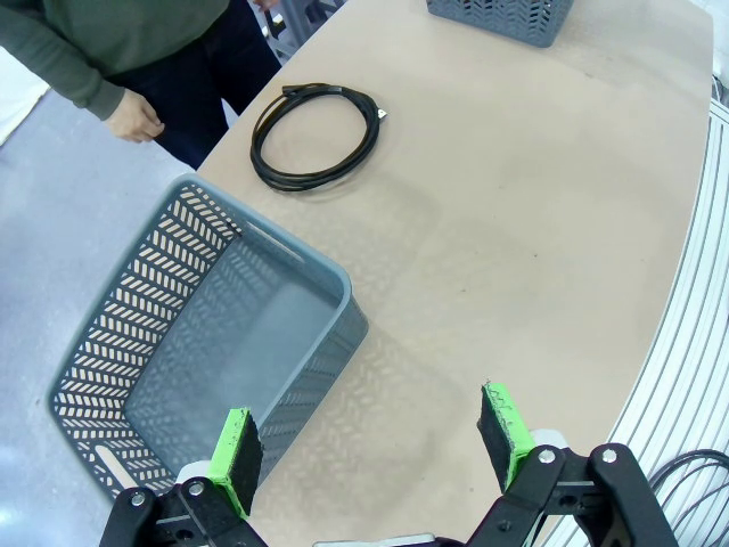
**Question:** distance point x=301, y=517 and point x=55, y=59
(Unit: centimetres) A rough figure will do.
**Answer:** 76

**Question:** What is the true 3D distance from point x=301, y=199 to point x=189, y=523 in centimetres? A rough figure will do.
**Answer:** 43

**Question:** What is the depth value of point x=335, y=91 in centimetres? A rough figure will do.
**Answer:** 50

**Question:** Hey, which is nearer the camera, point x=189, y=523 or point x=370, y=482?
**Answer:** point x=189, y=523

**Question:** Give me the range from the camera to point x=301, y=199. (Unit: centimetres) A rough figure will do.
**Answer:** 48

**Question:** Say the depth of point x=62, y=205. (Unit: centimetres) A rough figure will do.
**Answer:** 167

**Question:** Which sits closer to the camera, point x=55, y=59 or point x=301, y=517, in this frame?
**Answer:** point x=301, y=517

